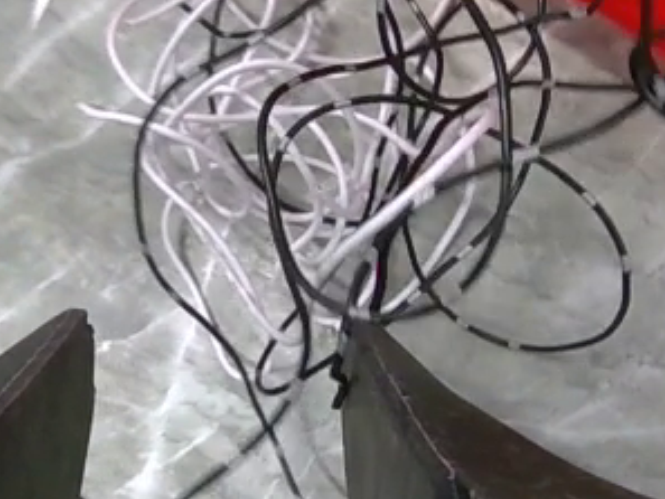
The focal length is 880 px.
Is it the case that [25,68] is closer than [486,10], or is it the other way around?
[486,10]

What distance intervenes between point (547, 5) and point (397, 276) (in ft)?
0.229

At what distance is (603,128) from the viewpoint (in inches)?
7.74

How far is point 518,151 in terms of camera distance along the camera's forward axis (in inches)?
7.96

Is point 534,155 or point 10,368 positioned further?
point 534,155

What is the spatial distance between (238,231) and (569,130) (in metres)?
0.082

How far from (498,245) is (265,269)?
57mm

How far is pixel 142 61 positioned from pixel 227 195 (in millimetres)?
44

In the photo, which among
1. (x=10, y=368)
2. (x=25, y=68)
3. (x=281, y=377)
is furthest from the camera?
(x=25, y=68)

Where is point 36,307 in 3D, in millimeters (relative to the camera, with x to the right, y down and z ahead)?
(-83, 16, 240)

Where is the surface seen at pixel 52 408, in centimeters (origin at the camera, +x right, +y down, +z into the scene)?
(-3.7, 2.1, 11.4)

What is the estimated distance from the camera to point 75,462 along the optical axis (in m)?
0.128

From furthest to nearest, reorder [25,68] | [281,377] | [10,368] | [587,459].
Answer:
[25,68] → [281,377] → [587,459] → [10,368]

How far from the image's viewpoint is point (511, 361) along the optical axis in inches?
8.00

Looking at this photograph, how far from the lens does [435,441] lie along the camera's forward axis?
3.54 inches

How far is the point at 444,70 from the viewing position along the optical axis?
8.12 inches

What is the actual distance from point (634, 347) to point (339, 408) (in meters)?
0.068

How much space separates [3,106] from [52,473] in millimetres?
157

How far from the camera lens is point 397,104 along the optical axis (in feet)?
0.688

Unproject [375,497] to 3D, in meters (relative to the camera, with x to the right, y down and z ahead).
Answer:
(0.005, 0.029, 0.105)

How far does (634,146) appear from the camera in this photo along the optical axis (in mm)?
195

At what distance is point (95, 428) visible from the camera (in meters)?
0.235
